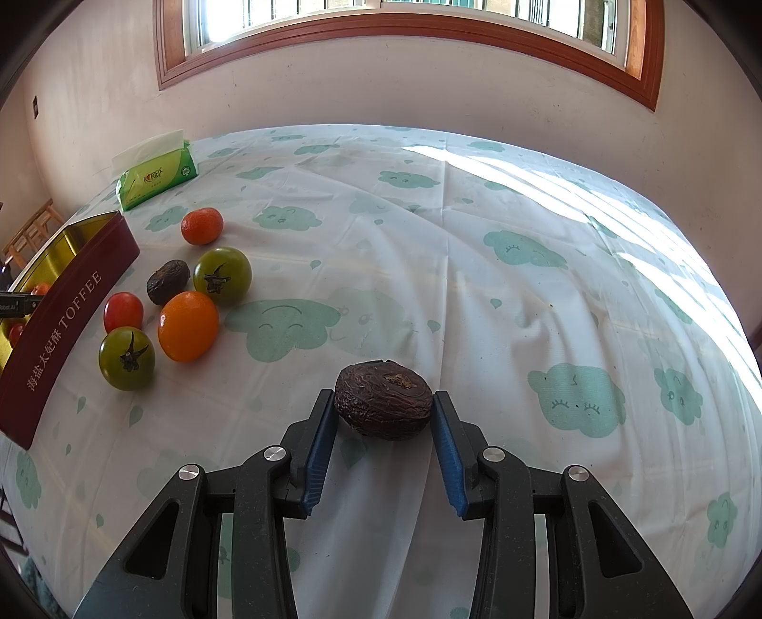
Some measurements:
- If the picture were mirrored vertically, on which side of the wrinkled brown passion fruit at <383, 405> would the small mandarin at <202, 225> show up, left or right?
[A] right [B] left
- B
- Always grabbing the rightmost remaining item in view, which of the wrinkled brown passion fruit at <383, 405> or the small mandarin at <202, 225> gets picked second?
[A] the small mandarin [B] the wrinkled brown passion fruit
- A
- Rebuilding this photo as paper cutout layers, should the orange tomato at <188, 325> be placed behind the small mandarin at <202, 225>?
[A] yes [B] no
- B
